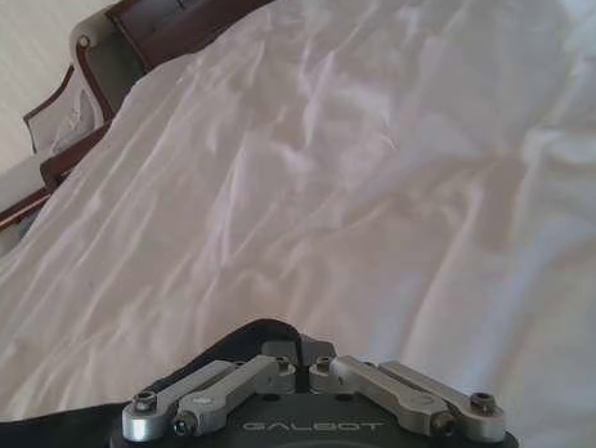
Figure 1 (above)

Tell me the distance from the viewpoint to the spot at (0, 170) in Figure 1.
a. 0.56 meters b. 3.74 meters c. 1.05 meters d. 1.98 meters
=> b. 3.74 meters
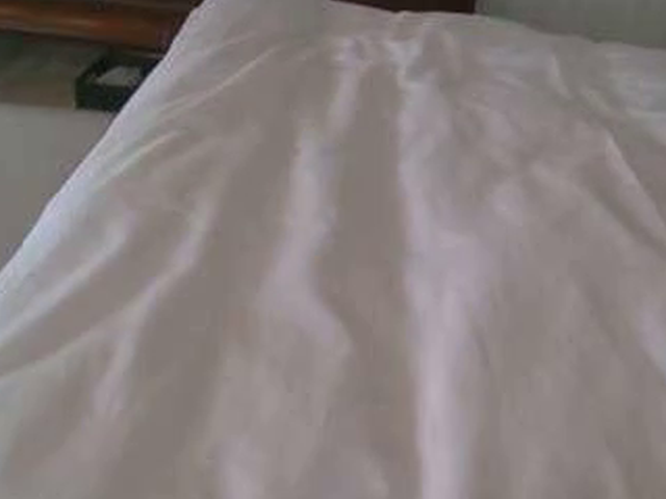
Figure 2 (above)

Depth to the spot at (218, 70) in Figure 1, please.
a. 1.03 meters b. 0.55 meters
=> a. 1.03 meters
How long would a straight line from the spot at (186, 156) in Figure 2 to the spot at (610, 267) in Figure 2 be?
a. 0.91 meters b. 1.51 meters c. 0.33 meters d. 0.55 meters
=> c. 0.33 meters
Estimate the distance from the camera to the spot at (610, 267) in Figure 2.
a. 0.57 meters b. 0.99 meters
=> a. 0.57 meters
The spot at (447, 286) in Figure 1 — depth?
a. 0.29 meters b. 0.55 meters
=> a. 0.29 meters
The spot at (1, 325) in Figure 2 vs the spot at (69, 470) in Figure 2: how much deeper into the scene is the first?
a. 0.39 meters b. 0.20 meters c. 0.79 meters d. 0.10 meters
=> d. 0.10 meters
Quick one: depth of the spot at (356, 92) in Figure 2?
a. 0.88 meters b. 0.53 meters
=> a. 0.88 meters
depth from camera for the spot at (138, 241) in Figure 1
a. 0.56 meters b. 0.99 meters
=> a. 0.56 meters
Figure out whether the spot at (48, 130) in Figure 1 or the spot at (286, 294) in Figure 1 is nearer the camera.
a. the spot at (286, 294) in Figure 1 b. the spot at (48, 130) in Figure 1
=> a. the spot at (286, 294) in Figure 1
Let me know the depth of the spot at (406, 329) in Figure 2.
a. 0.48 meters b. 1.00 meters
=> a. 0.48 meters
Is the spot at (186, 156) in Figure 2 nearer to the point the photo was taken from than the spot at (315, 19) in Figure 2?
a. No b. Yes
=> b. Yes
